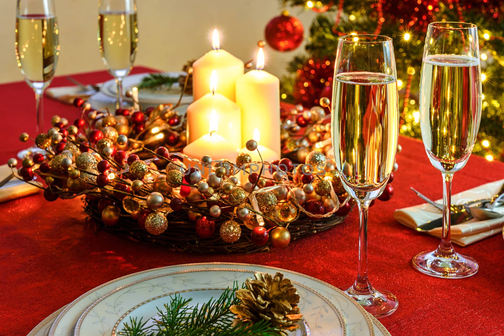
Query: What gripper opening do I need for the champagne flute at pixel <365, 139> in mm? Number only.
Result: 56
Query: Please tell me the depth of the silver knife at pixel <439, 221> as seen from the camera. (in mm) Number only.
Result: 859
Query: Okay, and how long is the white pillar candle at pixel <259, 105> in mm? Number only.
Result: 121
